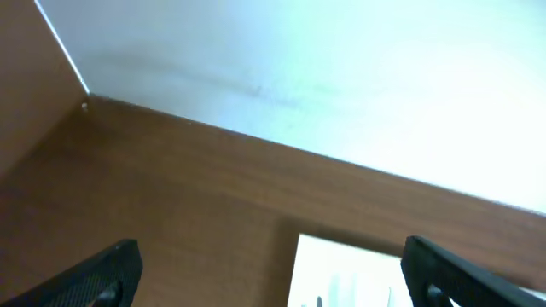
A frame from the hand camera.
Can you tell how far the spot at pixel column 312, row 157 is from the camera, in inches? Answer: 23.1
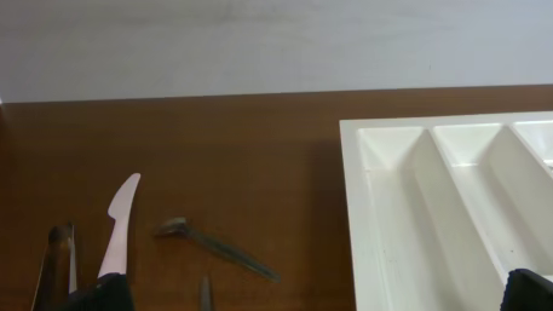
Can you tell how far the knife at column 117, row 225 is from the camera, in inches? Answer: 15.2
